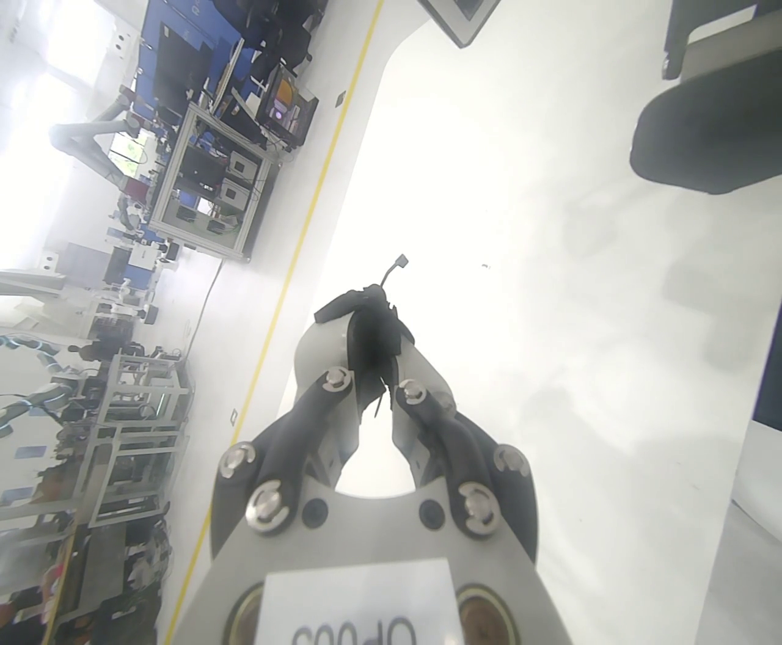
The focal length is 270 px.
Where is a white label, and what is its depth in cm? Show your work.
Pixel: (354, 601)
Endpoints: (260, 601), (456, 601)
Size in the image = 456 - 260 = 196 px
True size: about 3.7 cm
Depth = focal length * true size / size in the image = 270 * 3.7 / 196 = 5.1 cm
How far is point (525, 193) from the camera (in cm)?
32.2
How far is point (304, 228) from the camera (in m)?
2.34
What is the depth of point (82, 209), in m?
5.22
